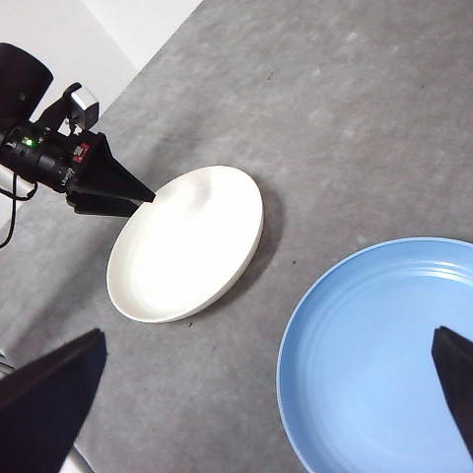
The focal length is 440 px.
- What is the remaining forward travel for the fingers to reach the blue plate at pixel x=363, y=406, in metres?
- About 0.151 m
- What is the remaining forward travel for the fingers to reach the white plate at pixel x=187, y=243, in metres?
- About 0.365 m
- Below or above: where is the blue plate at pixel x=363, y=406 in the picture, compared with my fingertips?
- Below
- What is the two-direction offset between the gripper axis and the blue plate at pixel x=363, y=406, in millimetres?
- Right: 67 mm and down: 160 mm
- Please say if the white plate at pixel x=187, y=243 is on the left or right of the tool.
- Left
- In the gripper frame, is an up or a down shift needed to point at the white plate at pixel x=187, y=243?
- Down
